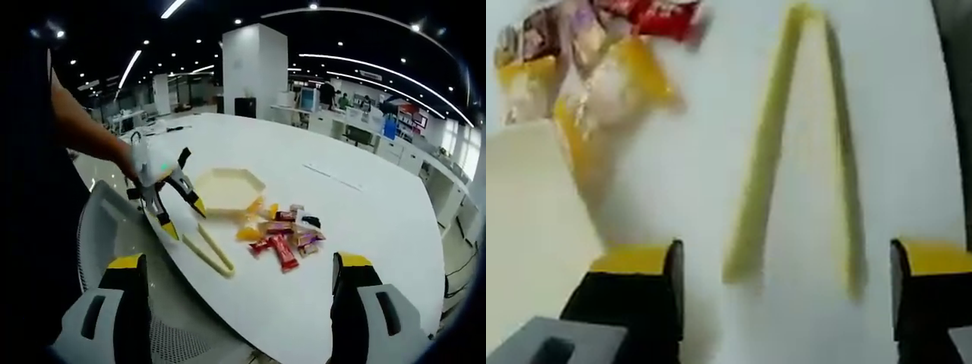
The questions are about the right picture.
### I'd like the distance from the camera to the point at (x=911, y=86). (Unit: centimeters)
The camera is 16 cm from the point at (x=911, y=86).

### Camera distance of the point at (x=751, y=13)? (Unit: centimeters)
Around 20 cm.

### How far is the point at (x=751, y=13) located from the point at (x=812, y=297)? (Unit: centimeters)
Somewhere around 16 cm.

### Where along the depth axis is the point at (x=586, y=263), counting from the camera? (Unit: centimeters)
Looks like 17 cm.

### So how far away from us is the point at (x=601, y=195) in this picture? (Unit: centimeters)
About 19 cm.

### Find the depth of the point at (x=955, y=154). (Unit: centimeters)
14 cm, roughly.

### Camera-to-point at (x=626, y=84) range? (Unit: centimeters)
Approximately 18 cm.

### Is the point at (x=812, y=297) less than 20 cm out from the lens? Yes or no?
yes

